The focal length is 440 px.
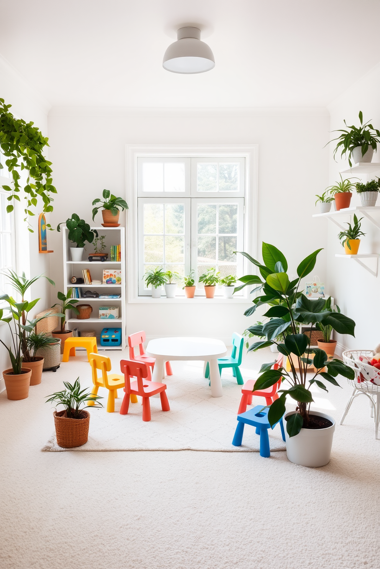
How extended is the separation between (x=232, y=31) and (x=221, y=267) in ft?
9.91

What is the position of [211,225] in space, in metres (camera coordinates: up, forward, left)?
(0.77, 5.75, -0.28)

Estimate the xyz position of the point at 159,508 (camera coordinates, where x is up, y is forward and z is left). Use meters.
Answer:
(-1.15, 2.26, 0.16)

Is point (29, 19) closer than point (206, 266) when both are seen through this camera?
Yes

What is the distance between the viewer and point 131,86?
456 centimetres

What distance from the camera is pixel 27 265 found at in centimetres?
474

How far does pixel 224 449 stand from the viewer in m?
2.86

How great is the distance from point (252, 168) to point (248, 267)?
4.10ft

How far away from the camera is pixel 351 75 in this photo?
424cm

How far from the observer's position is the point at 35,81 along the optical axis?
173 inches

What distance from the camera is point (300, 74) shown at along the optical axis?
4207 millimetres

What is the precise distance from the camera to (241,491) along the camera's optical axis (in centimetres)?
241

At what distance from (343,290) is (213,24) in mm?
3068

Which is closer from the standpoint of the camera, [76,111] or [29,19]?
[29,19]

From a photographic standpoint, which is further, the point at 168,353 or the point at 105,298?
the point at 105,298

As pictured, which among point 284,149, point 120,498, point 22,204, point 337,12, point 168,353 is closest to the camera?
point 120,498

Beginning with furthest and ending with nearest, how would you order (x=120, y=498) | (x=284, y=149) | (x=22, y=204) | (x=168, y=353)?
(x=284, y=149)
(x=22, y=204)
(x=168, y=353)
(x=120, y=498)

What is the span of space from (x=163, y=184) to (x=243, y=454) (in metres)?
3.81

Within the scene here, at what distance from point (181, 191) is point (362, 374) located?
11.6 feet

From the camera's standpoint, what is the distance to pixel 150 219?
573 centimetres

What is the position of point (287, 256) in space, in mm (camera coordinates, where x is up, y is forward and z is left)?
(362, 5586, -1242)

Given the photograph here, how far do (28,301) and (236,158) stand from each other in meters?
3.10

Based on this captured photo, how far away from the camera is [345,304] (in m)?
4.91
